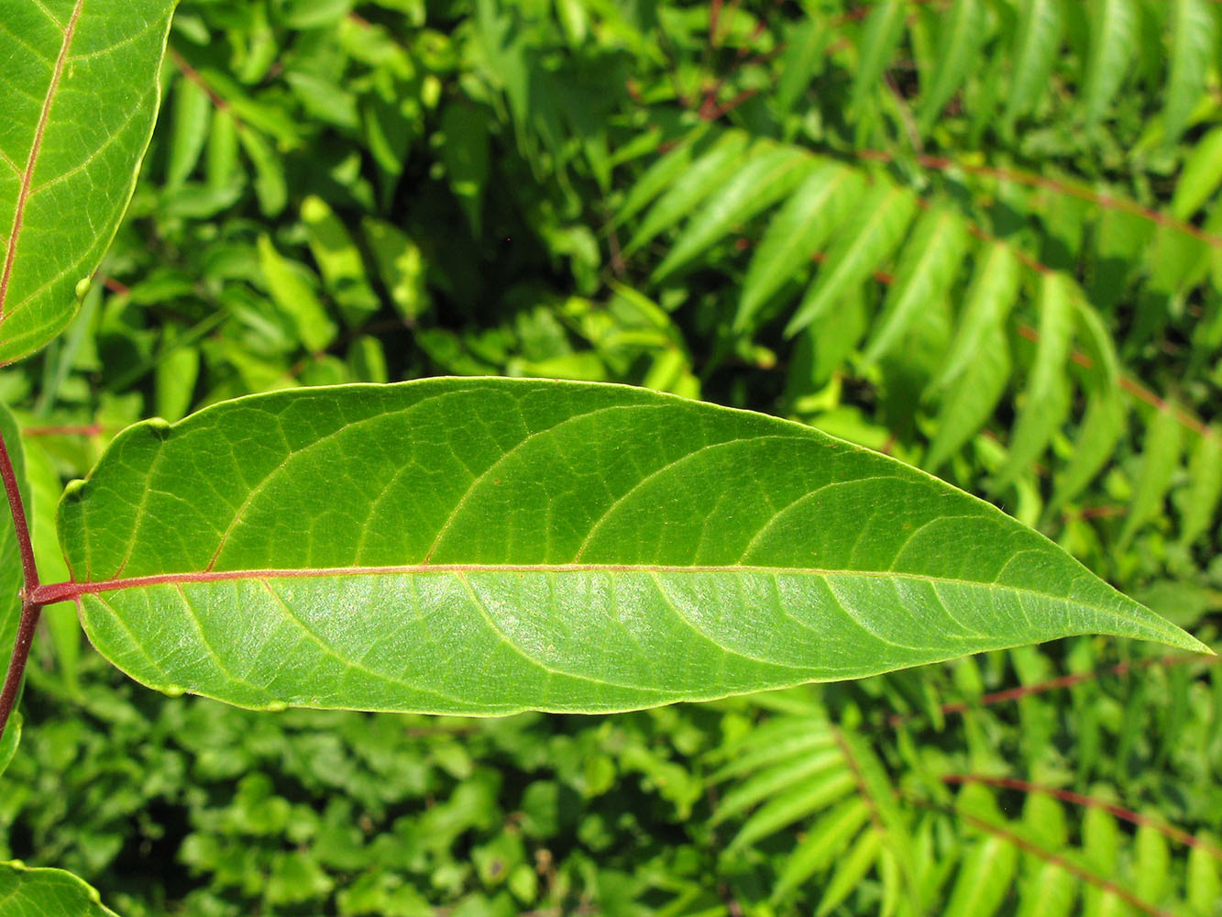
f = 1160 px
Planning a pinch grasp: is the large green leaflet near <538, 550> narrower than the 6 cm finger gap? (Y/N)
Y.
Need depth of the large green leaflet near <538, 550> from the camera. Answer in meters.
0.127 m.
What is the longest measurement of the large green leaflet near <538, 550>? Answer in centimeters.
12.2 cm.
